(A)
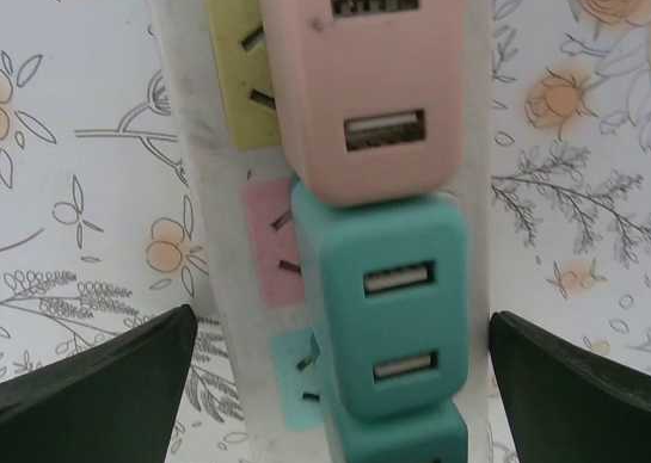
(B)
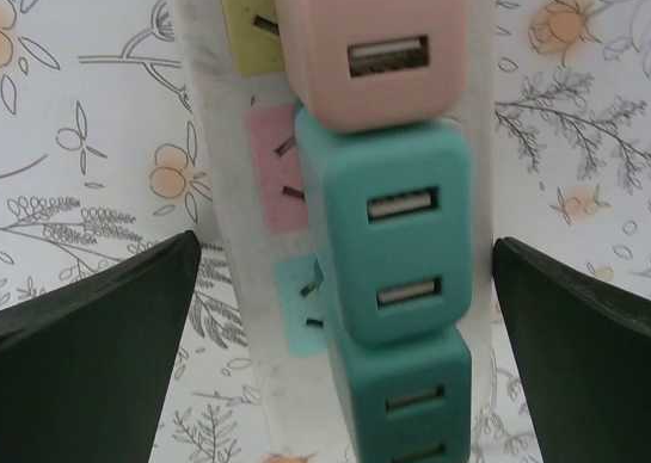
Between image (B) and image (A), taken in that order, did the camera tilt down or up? up
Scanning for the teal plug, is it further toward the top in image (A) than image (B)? no
